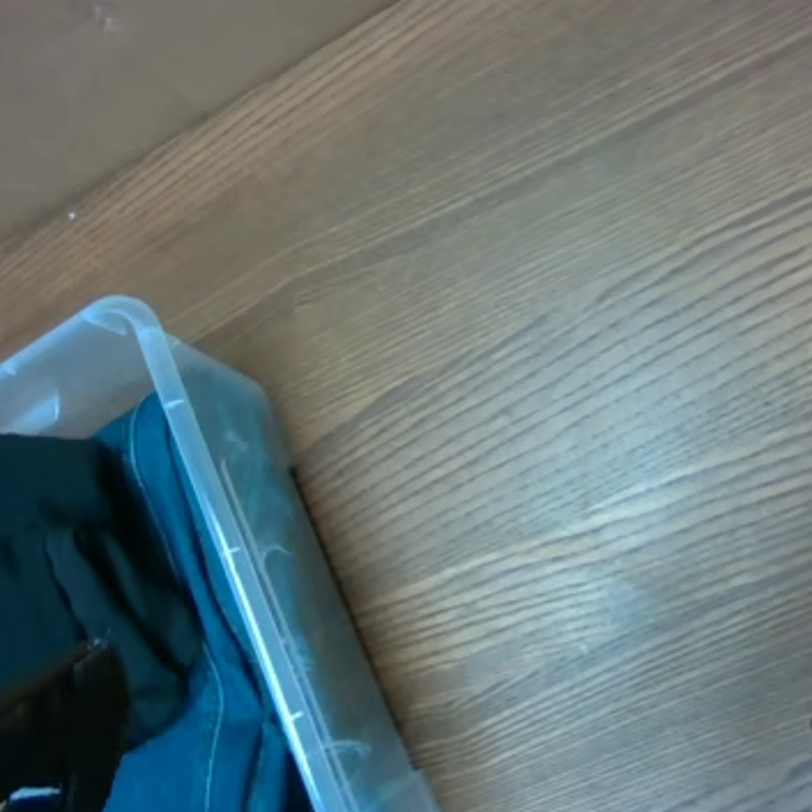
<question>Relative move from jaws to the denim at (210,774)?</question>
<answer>left by 5.7 inches / down by 11.0 inches / forward by 8.5 inches</answer>
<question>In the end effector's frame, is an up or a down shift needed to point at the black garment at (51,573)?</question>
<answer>down</answer>
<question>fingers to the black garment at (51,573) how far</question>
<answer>approx. 15.1 inches</answer>
